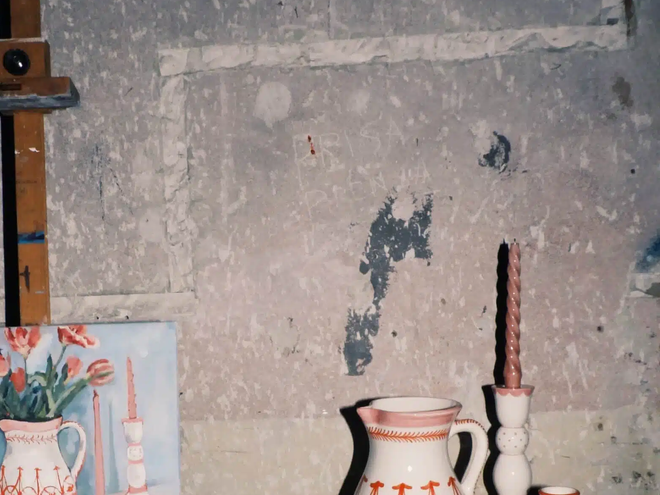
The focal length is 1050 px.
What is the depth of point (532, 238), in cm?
173.6
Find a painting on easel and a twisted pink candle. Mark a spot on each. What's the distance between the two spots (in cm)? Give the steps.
Painting on easel: at (51, 489), depth ≈ 151.2 cm
Twisted pink candle: at (513, 318), depth ≈ 162.4 cm
Offset across the image ≈ 73.6 cm
Depth offset = 162.4 - 151.2 = 11.2 cm
Total distance = √(offset across the image² + depth offset²) = √(73.6² + 11.2²) = 74.4 cm
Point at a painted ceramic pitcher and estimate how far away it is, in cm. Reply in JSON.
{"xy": [415, 485], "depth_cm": 151.8}
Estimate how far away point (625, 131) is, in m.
1.710
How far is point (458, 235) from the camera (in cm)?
174.2
